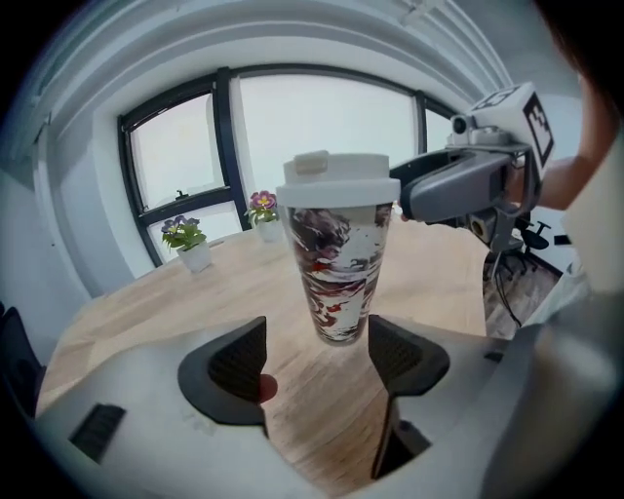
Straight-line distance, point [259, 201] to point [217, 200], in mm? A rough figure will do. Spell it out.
Seven hundred sixty-eight millimetres.

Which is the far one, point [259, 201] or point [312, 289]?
Point [259, 201].

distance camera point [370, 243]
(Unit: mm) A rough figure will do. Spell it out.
Ninety-one millimetres.

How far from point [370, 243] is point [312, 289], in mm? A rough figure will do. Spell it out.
Sixty-one millimetres.

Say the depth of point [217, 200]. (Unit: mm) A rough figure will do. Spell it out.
Nine hundred three millimetres.

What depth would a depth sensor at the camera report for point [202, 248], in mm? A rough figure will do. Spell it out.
Three hundred thirteen millimetres.

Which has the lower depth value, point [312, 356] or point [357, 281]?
Point [357, 281].

